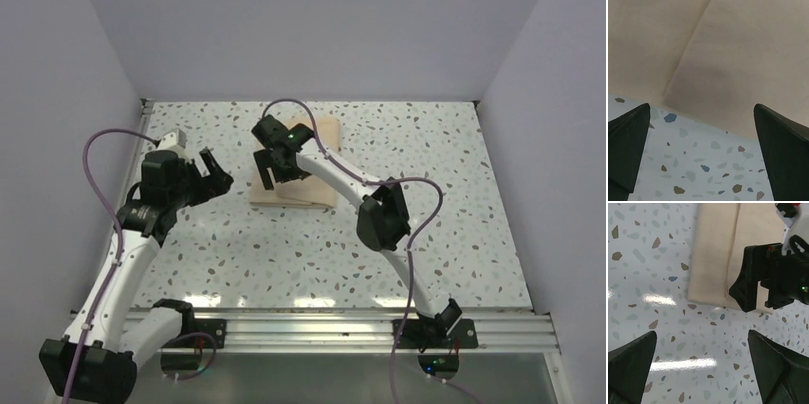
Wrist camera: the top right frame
how far do I still have to push forward to be even with the wrap @ (739, 37)
A. 5.3 cm B. 3.6 cm
A.
Which way, and how far, should the hand shift sideways to be centered on the wrap @ (739, 37)?
A. right 3.1 cm B. left 3.1 cm
A.
